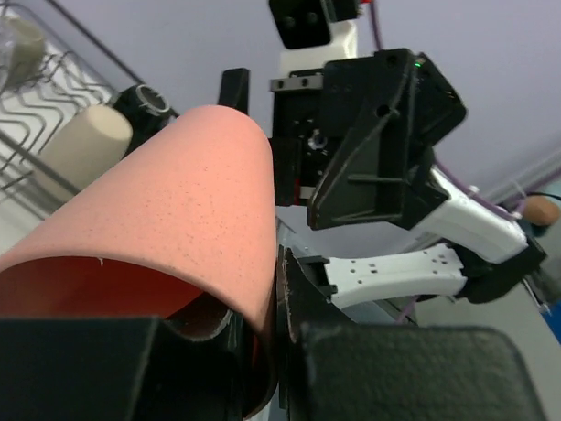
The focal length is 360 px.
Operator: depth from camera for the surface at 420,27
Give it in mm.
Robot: Close to 596 mm.
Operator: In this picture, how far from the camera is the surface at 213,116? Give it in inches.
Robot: I'd say 6.4 in.
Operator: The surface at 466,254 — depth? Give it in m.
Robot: Roughly 0.488 m from the viewpoint.
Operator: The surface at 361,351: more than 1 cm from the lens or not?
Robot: Yes
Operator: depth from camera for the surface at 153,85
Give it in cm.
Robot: Its depth is about 68.5 cm.
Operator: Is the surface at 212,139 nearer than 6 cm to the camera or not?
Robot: No
